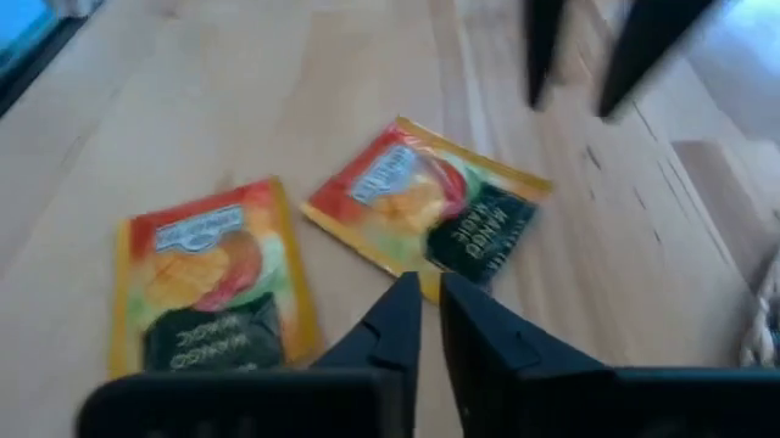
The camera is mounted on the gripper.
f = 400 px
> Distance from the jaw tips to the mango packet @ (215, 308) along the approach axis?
For the fingertips to be even with the mango packet @ (215, 308), the arm must advance 0.6 in.
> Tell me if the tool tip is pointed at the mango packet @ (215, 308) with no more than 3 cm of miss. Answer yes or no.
No
